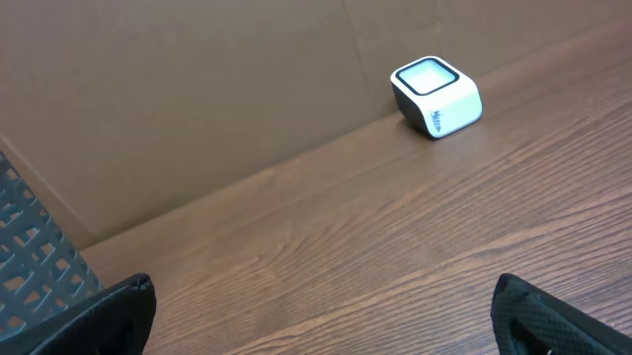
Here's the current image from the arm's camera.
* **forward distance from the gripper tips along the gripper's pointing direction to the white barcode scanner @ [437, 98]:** 0.393m
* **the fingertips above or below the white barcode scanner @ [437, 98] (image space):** below
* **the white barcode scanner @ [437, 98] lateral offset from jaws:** 0.173m right
